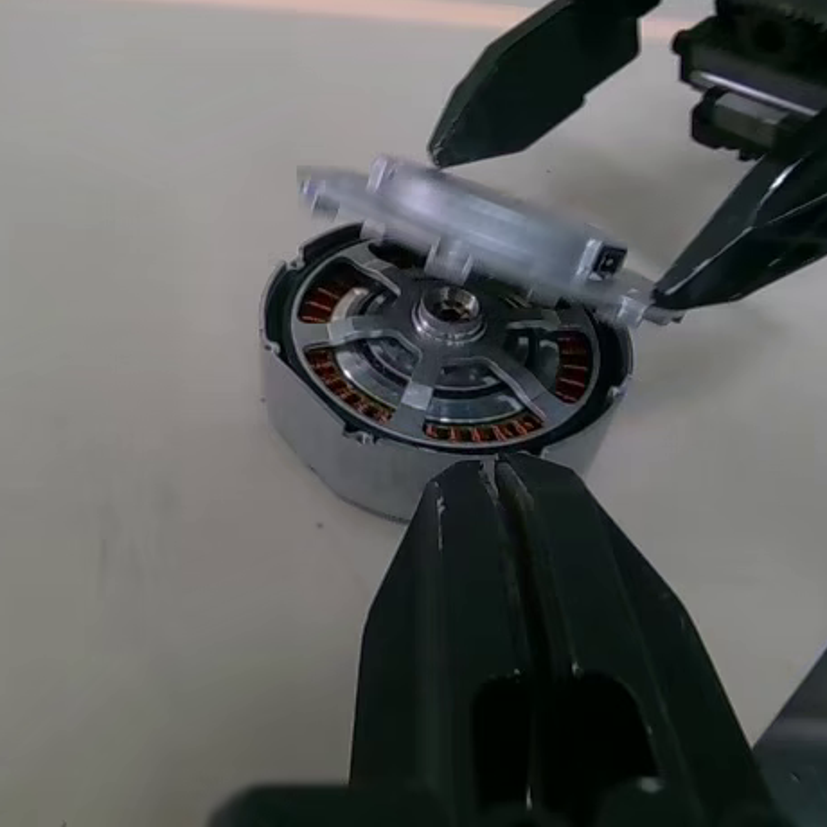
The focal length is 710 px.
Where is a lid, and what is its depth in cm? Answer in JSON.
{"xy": [470, 229], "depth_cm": 13.5}
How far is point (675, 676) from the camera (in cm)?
6.2
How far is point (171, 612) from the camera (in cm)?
13.3
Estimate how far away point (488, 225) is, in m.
0.13
